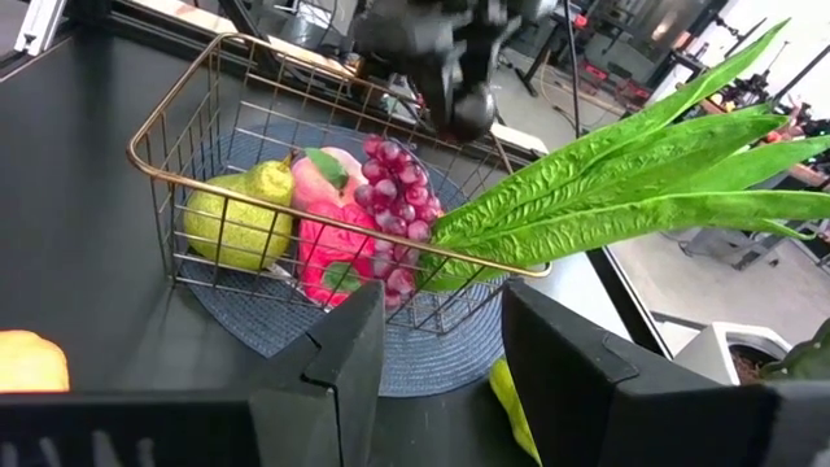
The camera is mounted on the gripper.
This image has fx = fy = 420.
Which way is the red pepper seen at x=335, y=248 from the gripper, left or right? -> left
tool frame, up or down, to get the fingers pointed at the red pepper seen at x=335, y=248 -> down
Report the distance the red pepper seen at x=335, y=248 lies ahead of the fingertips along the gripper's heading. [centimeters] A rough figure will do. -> 20
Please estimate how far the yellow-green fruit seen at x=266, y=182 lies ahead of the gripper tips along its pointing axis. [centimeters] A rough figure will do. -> 20
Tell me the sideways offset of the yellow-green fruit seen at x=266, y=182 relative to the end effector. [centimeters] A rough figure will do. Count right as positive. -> -11
